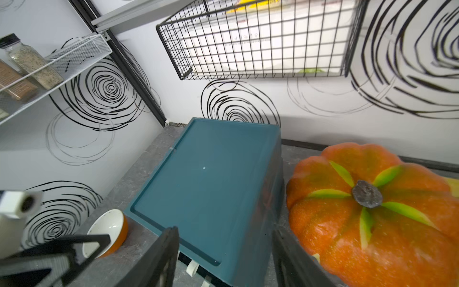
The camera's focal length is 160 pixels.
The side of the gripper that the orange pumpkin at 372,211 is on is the right.
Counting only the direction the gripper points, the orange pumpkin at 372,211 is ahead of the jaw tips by 10.4 centimeters.
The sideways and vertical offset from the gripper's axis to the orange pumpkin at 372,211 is 21.2 centimeters right and 9.8 centimeters down.
